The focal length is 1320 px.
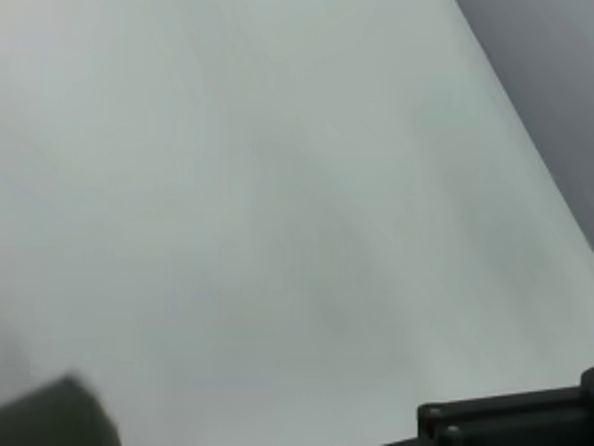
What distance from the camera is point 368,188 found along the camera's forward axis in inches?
19.10

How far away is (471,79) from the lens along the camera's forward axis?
1.881ft

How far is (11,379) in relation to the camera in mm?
334

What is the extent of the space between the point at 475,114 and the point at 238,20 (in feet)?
0.47

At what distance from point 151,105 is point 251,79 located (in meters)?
0.05

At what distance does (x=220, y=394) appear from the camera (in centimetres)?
38.8

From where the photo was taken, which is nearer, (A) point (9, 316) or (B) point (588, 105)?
(A) point (9, 316)

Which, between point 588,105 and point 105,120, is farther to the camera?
point 588,105

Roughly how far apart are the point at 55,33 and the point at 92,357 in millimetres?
101

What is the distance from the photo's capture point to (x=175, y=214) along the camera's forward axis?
15.82 inches

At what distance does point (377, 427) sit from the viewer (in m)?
0.44

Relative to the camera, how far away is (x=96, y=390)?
353mm

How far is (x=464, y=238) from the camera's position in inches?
20.54

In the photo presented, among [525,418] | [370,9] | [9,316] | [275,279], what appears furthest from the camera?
[370,9]

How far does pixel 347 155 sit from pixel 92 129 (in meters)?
0.12

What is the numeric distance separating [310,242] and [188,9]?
0.09 metres

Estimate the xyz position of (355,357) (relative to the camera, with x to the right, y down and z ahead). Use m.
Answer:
(0.020, 0.045, 0.443)

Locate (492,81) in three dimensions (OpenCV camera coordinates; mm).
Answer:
(86, -62, 588)

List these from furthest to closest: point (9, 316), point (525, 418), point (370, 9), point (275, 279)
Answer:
point (370, 9)
point (275, 279)
point (9, 316)
point (525, 418)

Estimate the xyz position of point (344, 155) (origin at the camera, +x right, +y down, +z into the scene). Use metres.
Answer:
(0.017, -0.025, 0.482)

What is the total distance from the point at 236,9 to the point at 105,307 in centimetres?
14.2

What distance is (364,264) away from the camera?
1.530 ft
